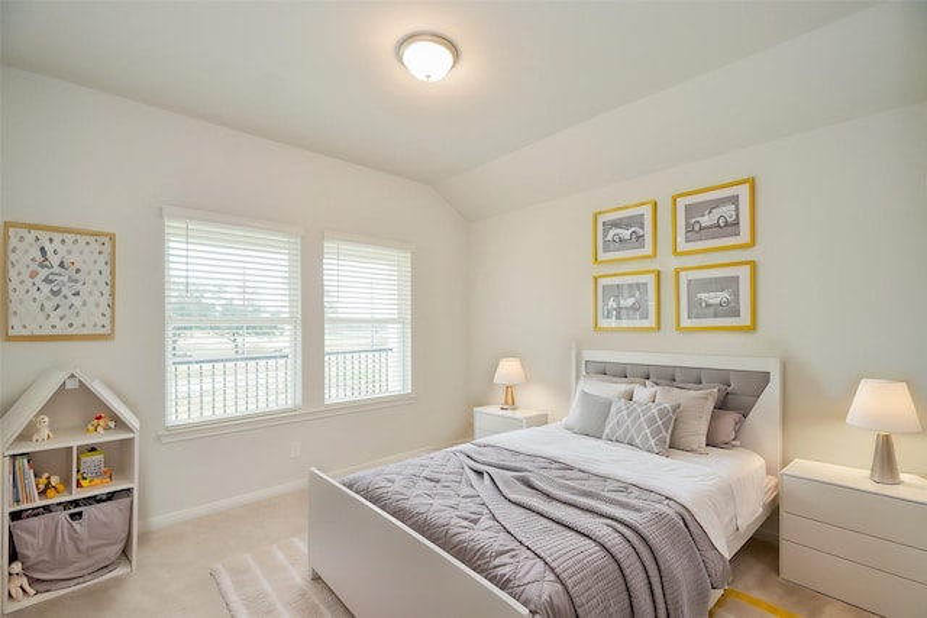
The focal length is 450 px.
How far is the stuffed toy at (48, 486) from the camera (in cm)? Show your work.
Opposite edges: (35, 486), (64, 486)
Real size ≈ 15.1 cm
Size in pixels = 64 − 35 = 29 px
Depth = focal length × real size / size in pixels = 450 × 15.1 / 29 = 234.3 cm
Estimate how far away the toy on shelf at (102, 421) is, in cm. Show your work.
Opposite edges: (87, 424), (115, 424)
Real size ≈ 16.2 cm
Size in pixels = 115 − 87 = 28 px
Depth = focal length × real size / size in pixels = 450 × 16.2 / 28 = 260.4 cm
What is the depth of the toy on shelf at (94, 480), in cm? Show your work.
Opposite edges: (76, 482), (111, 475)
Real size ≈ 19.7 cm
Size in pixels = √((111 − 76)² + (482 − 475)²) = 36 px
Depth = focal length × real size / size in pixels = 450 × 19.7 / 36 = 246.2 cm
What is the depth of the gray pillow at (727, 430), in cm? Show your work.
Opposite edges: (728, 410), (722, 447)
Real size ≈ 23.3 cm
Size in pixels = √((728 − 722)² + (447 − 410)²) = 37 px
Depth = focal length × real size / size in pixels = 450 × 23.3 / 37 = 283.4 cm
